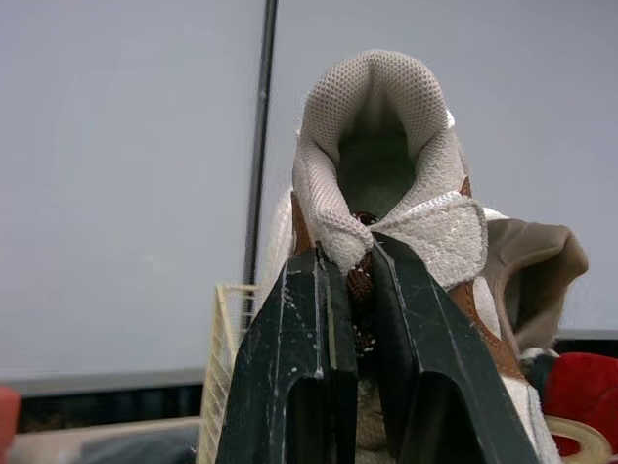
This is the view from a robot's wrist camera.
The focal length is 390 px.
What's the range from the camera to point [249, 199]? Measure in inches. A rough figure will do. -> 31 in.
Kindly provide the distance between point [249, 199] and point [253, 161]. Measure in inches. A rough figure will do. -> 3 in.
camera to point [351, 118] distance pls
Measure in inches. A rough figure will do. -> 4 in.
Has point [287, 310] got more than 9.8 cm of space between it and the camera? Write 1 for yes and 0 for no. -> 0
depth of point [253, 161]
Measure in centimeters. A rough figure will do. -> 78 cm.
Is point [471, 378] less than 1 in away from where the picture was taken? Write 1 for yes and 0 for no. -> 0
